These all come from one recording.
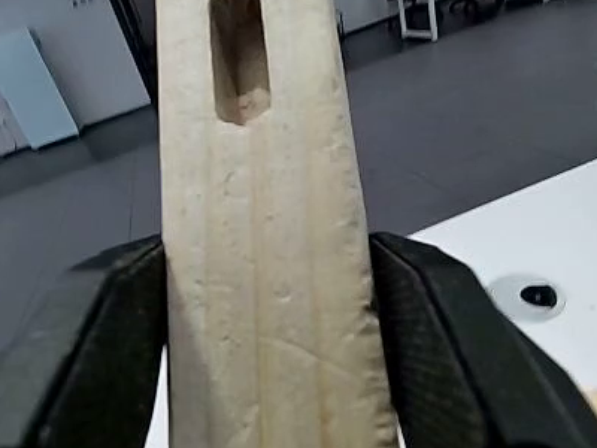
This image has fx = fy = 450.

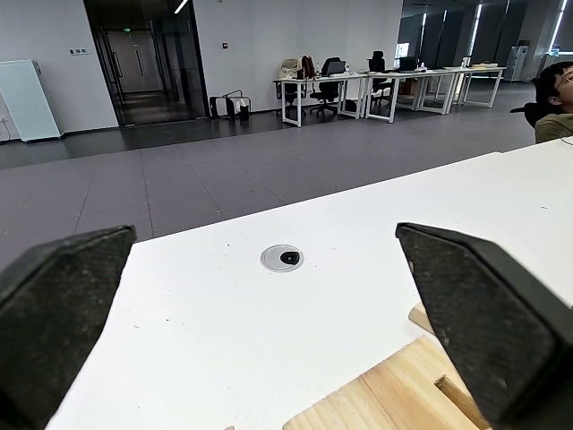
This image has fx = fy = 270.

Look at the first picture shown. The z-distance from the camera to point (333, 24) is 96 mm.
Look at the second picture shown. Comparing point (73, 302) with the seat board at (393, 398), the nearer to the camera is point (73, 302).
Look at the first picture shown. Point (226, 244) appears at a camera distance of 86 mm.
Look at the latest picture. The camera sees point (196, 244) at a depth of 429 mm.
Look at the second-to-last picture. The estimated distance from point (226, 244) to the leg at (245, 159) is 18 mm.
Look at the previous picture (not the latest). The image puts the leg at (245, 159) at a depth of 90 mm.
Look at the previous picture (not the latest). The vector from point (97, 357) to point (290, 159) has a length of 48 mm.
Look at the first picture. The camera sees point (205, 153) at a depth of 92 mm.
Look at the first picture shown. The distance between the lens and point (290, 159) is 88 mm.
